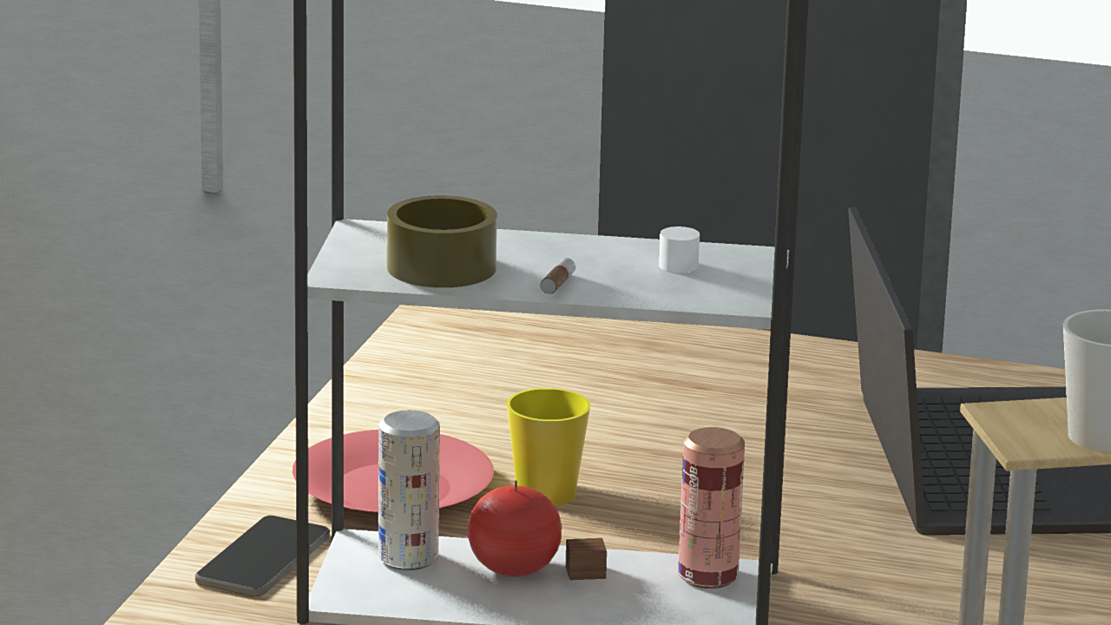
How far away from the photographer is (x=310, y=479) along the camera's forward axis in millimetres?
3094

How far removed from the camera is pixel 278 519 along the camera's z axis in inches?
119.21

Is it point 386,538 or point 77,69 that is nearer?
point 386,538

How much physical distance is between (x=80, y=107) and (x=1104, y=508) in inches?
157.13

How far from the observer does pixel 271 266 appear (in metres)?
5.940

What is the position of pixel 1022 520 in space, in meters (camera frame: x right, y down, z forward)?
(0.352, 0.157, 2.518)

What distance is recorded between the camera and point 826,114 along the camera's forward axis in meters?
4.575

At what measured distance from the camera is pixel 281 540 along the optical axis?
2.988 m

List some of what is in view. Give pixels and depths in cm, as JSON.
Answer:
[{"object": "laptop", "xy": [945, 426], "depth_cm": 324.8}, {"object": "cup", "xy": [548, 440], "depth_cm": 305.2}]

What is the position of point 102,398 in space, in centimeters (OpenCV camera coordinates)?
(-72.8, 13.9, 537.4)

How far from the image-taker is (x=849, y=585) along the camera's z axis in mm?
2949

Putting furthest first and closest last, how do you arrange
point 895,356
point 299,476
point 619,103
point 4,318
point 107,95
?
point 107,95 > point 4,318 > point 619,103 > point 895,356 > point 299,476

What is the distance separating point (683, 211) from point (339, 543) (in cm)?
178.2

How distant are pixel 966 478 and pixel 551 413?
1.294 feet

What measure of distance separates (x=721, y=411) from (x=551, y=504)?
0.427 meters

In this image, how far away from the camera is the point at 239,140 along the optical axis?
658.0 cm

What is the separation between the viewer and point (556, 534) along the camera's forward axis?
290.5 cm
